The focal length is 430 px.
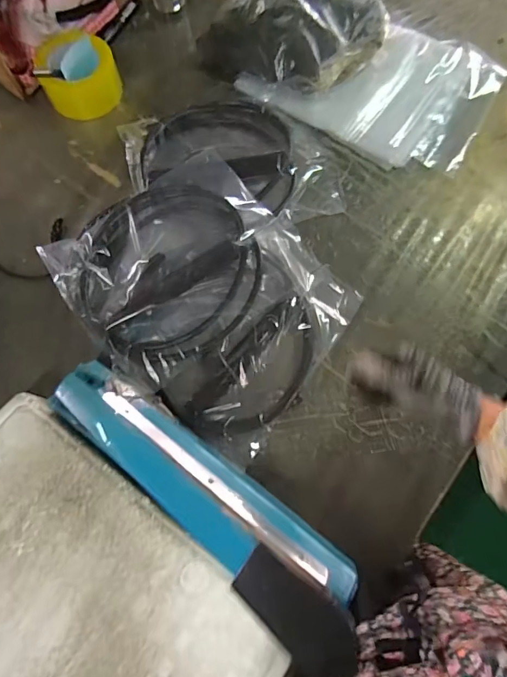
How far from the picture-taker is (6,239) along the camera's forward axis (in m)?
0.62

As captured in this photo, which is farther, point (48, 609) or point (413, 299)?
point (413, 299)

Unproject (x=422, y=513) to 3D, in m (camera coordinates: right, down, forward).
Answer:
(0.204, 0.209, 0.523)

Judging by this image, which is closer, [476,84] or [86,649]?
[86,649]

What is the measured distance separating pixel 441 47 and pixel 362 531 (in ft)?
2.53

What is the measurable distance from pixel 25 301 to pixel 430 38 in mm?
783

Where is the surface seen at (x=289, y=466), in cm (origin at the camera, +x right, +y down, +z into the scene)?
(4.5, 15.6, 53.3)

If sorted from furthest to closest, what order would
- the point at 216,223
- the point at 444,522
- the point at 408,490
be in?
the point at 444,522, the point at 216,223, the point at 408,490

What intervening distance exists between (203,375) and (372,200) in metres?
0.37

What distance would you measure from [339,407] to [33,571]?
1.251 feet

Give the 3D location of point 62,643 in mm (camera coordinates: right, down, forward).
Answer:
(-184, 294, 437)

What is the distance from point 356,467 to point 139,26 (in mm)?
789

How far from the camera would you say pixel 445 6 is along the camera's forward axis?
750mm

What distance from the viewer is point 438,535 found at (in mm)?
1126

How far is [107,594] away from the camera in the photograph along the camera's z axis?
0.45 metres

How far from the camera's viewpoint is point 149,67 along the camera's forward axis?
0.71m

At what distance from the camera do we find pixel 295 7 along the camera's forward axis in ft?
2.04

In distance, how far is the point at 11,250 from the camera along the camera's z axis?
61.4cm

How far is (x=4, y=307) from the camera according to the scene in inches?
23.24

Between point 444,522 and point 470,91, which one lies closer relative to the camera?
point 470,91

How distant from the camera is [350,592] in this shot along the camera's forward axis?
44.4 cm

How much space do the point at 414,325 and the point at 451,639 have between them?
0.38 metres

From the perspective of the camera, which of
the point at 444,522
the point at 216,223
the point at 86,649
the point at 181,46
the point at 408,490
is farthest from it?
the point at 444,522
